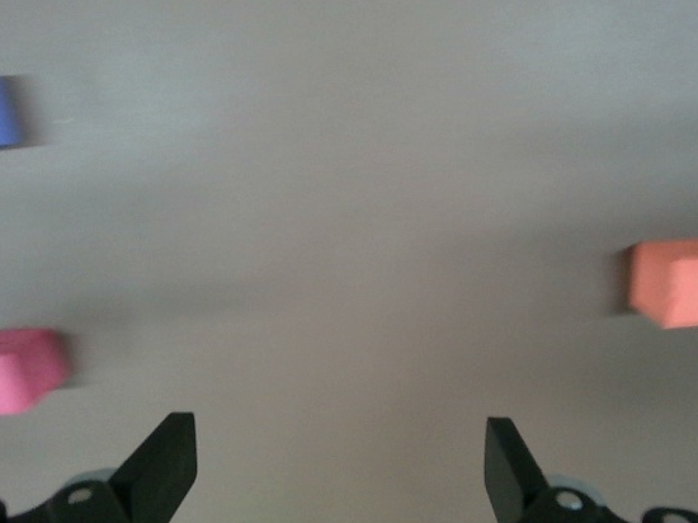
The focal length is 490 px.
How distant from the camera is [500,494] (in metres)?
0.13

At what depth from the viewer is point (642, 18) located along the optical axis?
0.40 meters

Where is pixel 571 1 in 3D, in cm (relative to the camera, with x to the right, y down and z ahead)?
(18.6, -21.7, 39.7)

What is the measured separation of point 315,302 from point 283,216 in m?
0.09

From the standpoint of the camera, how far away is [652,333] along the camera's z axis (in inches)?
18.88

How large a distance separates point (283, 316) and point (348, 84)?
0.746 ft

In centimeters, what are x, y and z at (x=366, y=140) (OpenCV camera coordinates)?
(1.6, -10.8, 43.8)

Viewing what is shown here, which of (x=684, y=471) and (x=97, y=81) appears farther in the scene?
(x=684, y=471)

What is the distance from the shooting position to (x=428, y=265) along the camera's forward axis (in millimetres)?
469

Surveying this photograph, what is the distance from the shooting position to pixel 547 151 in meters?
0.43

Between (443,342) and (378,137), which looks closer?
(378,137)

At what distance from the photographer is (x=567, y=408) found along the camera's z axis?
50.8 cm

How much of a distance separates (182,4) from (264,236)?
0.682ft

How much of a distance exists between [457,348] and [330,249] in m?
0.16

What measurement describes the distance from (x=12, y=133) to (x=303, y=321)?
31.1 cm

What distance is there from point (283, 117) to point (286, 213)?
0.09 meters

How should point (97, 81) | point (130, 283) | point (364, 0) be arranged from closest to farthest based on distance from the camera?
point (364, 0), point (97, 81), point (130, 283)

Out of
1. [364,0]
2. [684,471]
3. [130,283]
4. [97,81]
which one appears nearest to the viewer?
[364,0]

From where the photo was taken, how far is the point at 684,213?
0.44 m

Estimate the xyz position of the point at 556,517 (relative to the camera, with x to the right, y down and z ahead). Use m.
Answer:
(0.042, 0.052, 0.098)

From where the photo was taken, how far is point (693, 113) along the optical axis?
418 mm

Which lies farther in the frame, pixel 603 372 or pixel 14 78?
pixel 603 372

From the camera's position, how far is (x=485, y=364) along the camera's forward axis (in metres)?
0.50
